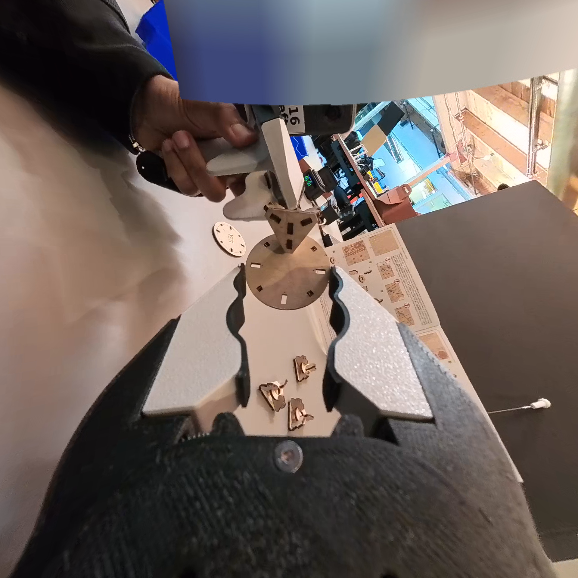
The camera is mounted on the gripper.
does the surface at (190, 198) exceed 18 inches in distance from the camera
No

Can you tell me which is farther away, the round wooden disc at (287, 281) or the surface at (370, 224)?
surface at (370, 224)

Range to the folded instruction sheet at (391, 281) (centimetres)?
37.7

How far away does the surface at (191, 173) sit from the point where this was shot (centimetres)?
20.3

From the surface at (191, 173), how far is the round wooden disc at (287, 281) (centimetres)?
13.5

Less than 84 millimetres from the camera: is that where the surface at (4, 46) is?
No

